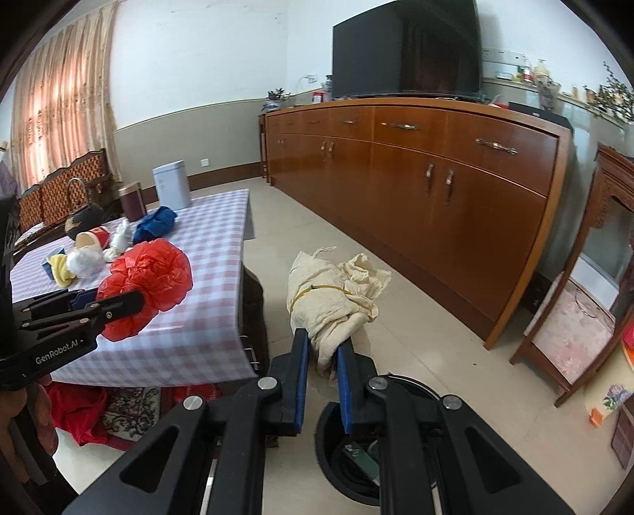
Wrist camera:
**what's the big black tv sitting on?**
a long wooden cabinet

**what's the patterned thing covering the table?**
it's a purple and white checked tablecloth.

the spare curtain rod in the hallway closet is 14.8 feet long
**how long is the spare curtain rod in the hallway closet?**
14.8 feet

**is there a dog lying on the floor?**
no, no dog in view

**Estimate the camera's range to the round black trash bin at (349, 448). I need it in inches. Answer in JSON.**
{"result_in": 16.1}

